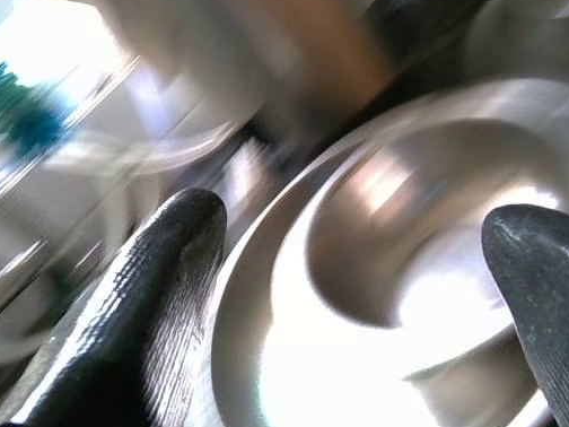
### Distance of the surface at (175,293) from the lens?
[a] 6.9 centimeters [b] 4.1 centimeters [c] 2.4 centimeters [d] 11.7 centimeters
[a]

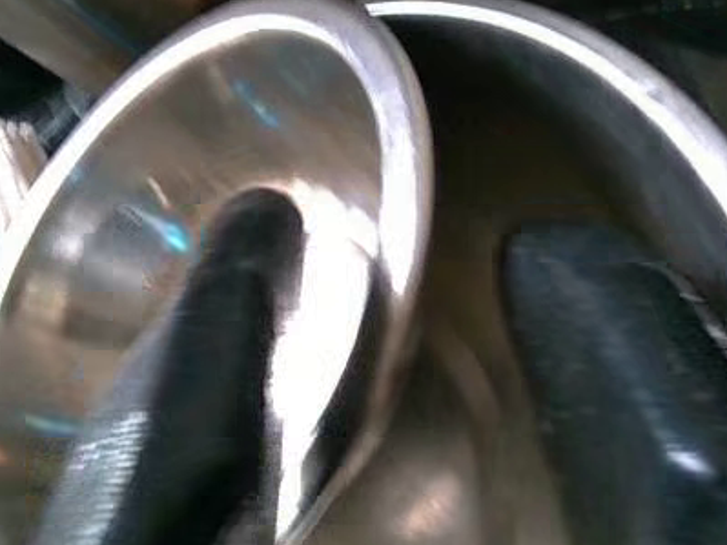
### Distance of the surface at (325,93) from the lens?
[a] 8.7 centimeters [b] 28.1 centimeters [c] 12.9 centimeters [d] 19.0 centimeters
[c]

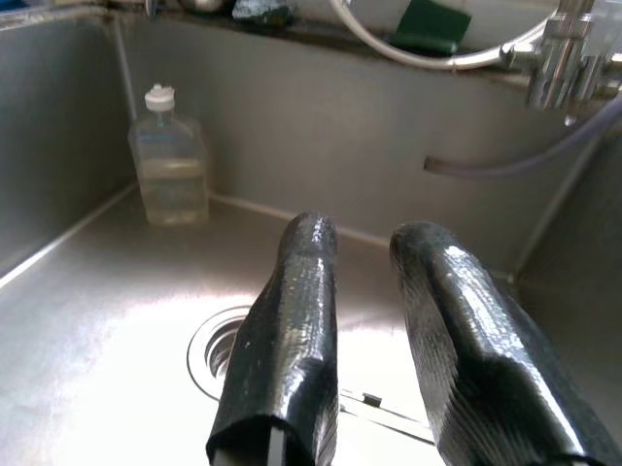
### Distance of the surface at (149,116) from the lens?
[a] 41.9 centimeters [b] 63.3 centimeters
[a]

